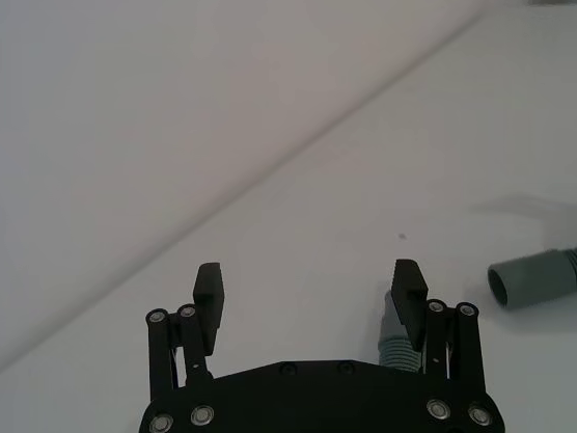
Work out how far the spot at [320, 252] is from the camera's viewpoint.
Answer: 29.6cm
Tell me: the spot at [272, 76] or the spot at [365, 37], which is nearer the camera?
Answer: The spot at [272, 76]
Work out how far the spot at [2, 273] is from the camera's viewpoint.
Answer: 24.9cm
Tell which is farther away: the spot at [262, 190] or the spot at [374, 57].
Answer: The spot at [374, 57]
Please report the distance between the lens and the spot at [254, 37].
Answer: 35.5cm
